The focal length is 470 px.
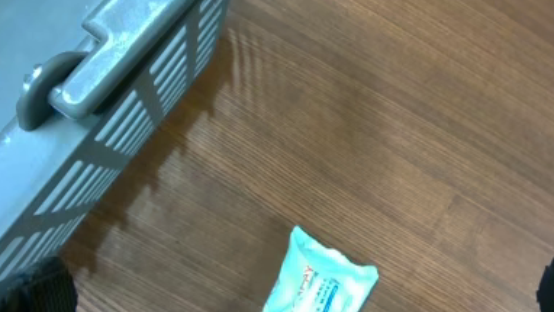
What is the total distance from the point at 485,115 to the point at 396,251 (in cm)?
15.2

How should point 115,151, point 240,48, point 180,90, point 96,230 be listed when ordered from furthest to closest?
point 240,48 → point 96,230 → point 180,90 → point 115,151

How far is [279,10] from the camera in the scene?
41.5 centimetres

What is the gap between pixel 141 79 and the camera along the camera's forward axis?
8.06 inches

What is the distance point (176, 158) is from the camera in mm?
389

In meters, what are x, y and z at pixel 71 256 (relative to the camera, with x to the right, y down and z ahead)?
(-0.154, 0.075, 0.372)

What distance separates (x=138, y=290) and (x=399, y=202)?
222mm

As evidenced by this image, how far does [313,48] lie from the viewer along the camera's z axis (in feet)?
1.358

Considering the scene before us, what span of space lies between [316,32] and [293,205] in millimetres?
154

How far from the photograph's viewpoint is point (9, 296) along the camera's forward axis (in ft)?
0.268

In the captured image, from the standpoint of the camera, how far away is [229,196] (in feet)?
1.281

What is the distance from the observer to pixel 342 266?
1.232ft

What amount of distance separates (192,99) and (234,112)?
1.43 inches

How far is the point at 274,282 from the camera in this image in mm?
387

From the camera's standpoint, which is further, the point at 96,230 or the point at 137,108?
the point at 96,230

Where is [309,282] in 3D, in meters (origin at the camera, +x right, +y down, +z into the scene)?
(0.025, 0.096, 0.367)

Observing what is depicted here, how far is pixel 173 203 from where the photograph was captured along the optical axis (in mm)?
385

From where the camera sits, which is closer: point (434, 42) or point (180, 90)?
point (180, 90)

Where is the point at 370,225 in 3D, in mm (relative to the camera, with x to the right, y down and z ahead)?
(80, 59, 401)

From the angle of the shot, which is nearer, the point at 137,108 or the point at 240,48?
the point at 137,108

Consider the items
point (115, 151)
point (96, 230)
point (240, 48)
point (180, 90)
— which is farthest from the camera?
point (240, 48)

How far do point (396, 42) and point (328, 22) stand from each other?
0.218 ft
